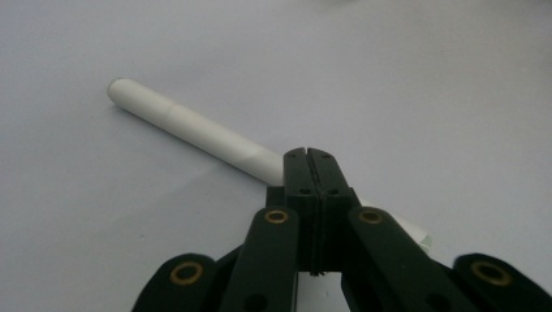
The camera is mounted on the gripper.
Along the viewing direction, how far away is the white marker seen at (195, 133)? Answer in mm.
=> About 118 millimetres.
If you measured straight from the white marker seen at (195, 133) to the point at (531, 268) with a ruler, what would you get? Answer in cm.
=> The distance is about 16 centimetres.
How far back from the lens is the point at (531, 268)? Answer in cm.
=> Depth: 13 centimetres.
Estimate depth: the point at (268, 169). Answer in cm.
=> 10 centimetres.
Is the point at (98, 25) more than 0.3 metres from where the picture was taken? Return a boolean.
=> False
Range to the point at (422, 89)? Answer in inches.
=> Depth: 6 inches.
